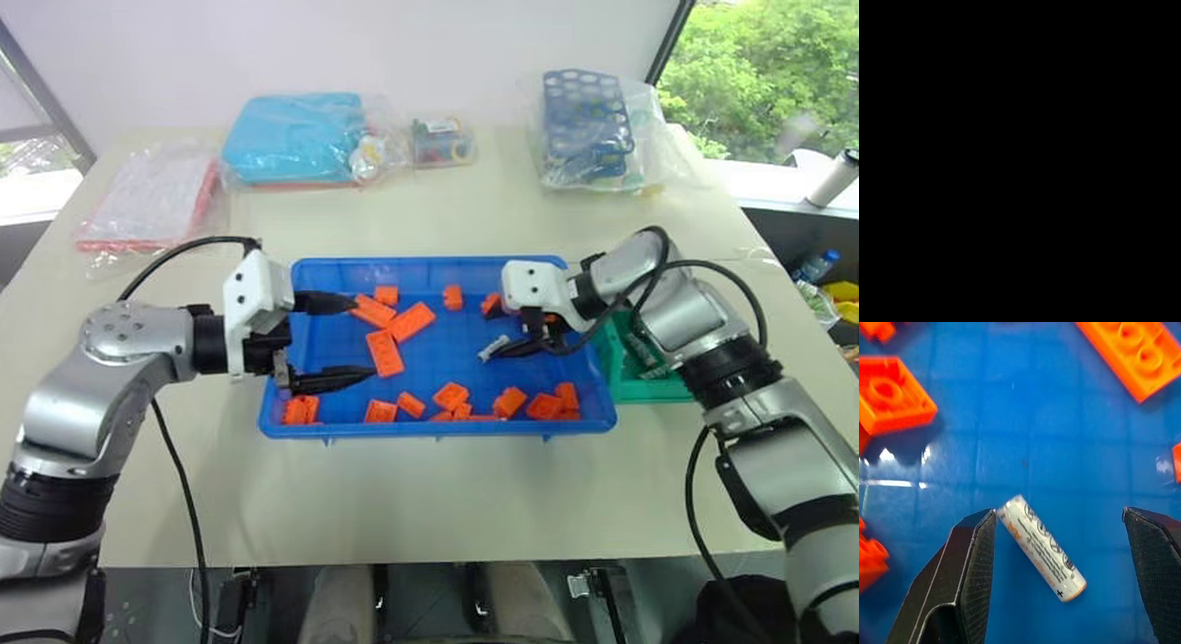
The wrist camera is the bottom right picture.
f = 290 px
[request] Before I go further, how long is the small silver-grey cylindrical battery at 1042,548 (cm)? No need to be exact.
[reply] ~5 cm
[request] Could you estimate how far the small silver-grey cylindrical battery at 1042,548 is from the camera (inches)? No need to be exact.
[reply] ~5 in
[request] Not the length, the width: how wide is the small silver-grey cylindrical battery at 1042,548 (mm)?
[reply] ~13 mm
